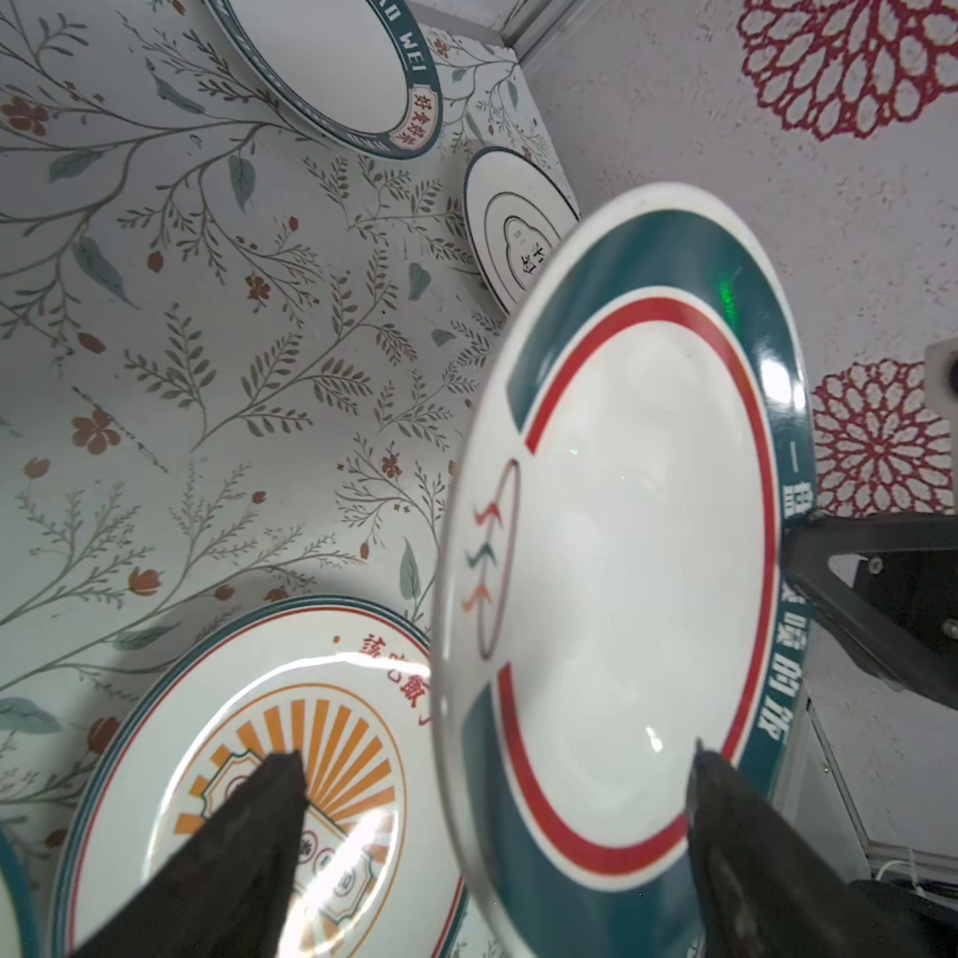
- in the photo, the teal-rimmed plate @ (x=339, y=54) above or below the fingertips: above
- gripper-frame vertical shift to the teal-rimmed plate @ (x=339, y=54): up: 16.6 centimeters
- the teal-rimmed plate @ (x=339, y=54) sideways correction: left: 10.0 centimeters
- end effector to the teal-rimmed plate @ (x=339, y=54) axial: 39.1 centimeters
